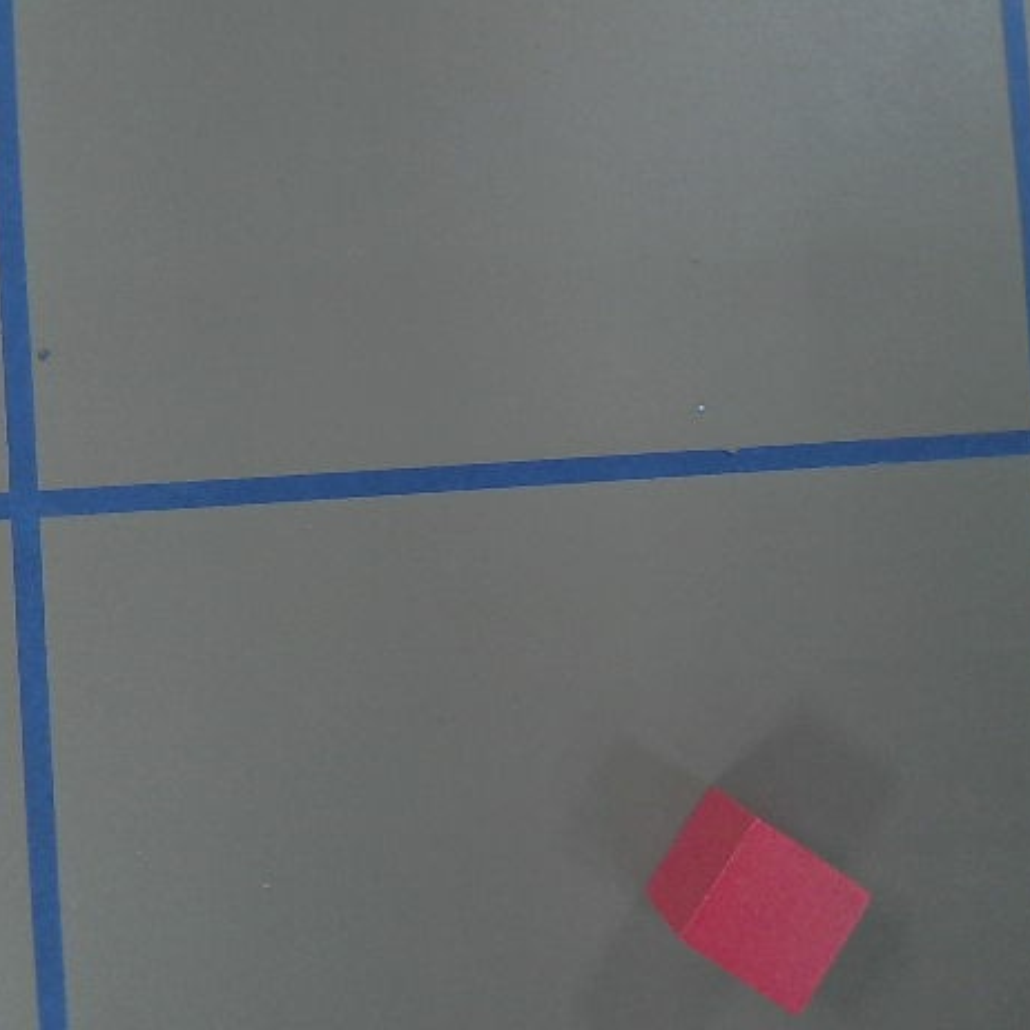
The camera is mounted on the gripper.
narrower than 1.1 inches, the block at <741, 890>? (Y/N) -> N.
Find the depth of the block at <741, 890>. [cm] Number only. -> 35.6
